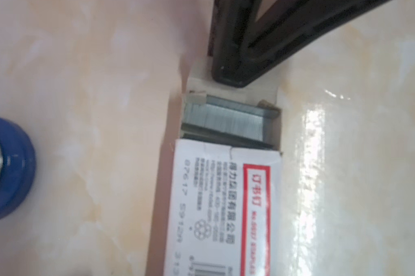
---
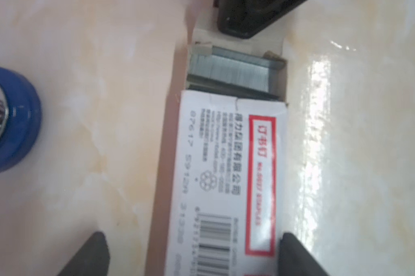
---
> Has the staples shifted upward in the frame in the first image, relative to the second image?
No
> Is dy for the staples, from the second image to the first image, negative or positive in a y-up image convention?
Negative
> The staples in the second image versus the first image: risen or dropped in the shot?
Risen
